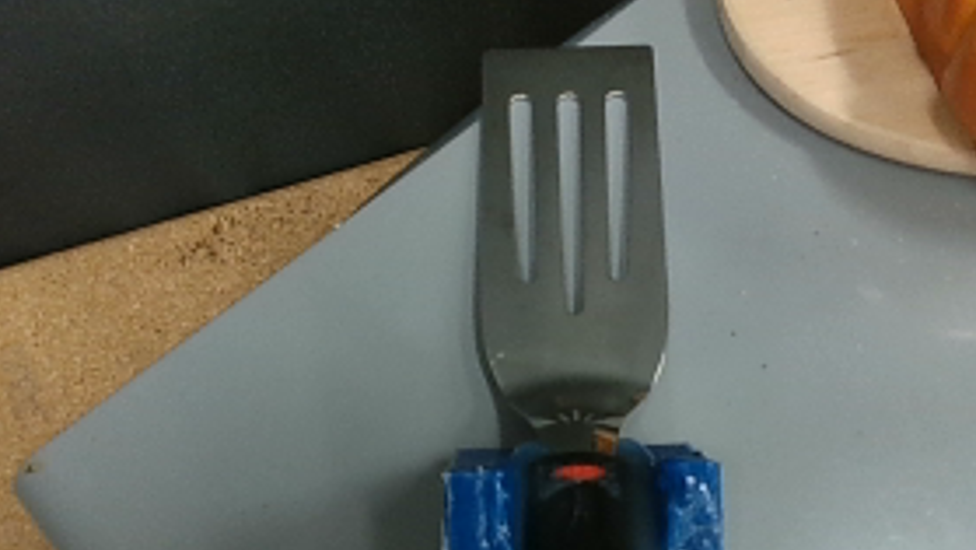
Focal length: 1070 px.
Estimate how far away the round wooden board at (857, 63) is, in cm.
24.0
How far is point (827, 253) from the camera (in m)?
0.246
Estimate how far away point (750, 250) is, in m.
0.247
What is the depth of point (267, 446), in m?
0.235
